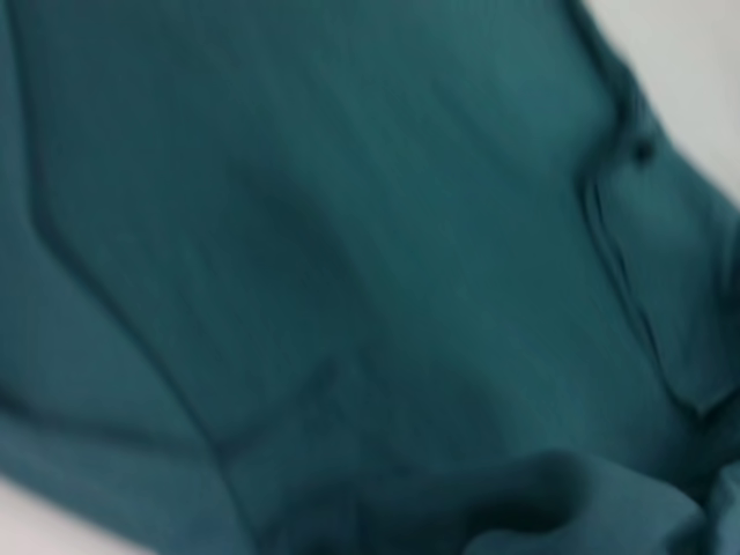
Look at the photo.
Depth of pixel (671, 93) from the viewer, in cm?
50 centimeters
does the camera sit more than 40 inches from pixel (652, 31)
no
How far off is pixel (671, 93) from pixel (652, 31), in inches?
2 inches
